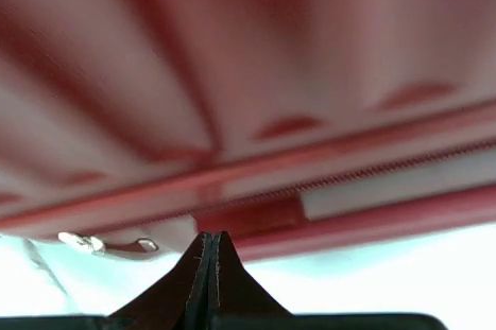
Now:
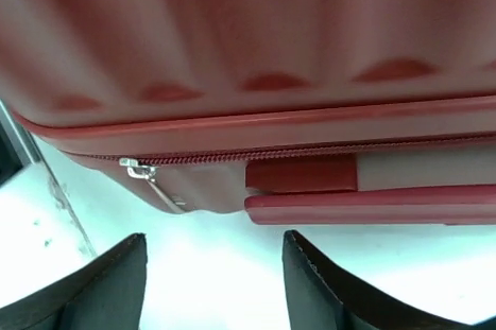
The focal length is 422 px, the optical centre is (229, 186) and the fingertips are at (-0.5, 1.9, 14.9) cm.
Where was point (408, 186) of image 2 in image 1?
[348, 211]
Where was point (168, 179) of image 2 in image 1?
[122, 239]
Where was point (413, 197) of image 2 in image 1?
[355, 221]
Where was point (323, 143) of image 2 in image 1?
[255, 192]
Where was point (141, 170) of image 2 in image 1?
[83, 242]
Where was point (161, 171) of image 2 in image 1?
[111, 235]
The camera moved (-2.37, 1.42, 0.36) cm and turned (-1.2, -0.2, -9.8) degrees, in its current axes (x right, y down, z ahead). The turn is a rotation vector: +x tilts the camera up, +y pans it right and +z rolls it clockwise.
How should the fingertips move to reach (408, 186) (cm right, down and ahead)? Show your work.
In image 1: (348, 211)
Lens distortion: small
Without the rotation = (348, 211) rotated by (1.2, 0.2, 9.8) degrees = (344, 222)
Parallax in x = 344 - 408 = -64 px
Pixels from centre = 344 - 229 = 115 px
Depth = (focal length * move right - pixels from centre * move ahead) / parallax = (422 * (-2.37) - 115 * 0.36) / (-64) = (-1000.14 - 41.4) / (-64) = -1041.54 / (-64) = 16.3 cm
Right of the camera = (x - centre x) * depth / focal length = (408 - 229) * 16.3 / 422 = 6.9 cm
Down from the camera = (y - centre y) * depth / focal length = (186 - 186) * 16.3 / 422 = 0.0 cm
From the fingertips = (right, down, depth) - fingertips = (6.9, 0.0, 16.3) - (-0.5, 1.9, 14.9) = (7.4, -1.9, 1.4) cm
Between the fingers? no
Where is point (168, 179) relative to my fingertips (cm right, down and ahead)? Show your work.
In image 1: (122, 239)
Lens distortion: small
Without the rotation = (122, 239) rotated by (1.2, 0.2, 9.8) degrees = (117, 211)
Parallax in x = 117 - 168 = -51 px
Pixels from centre = 117 - 229 = -112 px
Depth = (focal length * move right - pixels from centre * move ahead) / parallax = (422 * (-2.37) - (-112) * 0.36) / (-51) = (-1000.14 - (-40.32)) / (-51) = -959.82 / (-51) = 18.8 cm
Right of the camera = (x - centre x) * depth / focal length = (168 - 229) * 18.8 / 422 = -2.7 cm
Down from the camera = (y - centre y) * depth / focal length = (179 - 186) * 18.8 / 422 = -0.3 cm
From the fingertips = (right, down, depth) - fingertips = (-2.7, -0.3, 18.8) - (-0.5, 1.9, 14.9) = (-2.2, -2.2, 3.9) cm
Between the fingers? no
